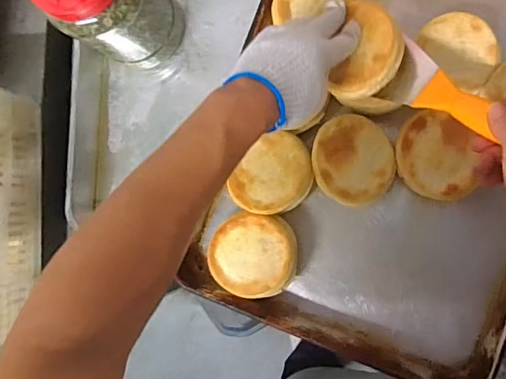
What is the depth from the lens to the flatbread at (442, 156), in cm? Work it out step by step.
Opposite edges: (437, 111), (437, 201)
Physical span across the view ≈ 10.6 cm
Span in the image = 201 - 111 = 90 px
Focal length ≈ 440 px
Distance = focal length × physical span / span in the image = 440 × 10.6 / 90 = 51.8 cm
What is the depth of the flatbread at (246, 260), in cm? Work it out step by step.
Opposite edges: (206, 255), (297, 255)
Physical span across the view ≈ 11.4 cm
Span in the image = 297 - 206 = 91 px
Distance = focal length × physical span / span in the image = 440 × 11.4 / 91 = 55.1 cm
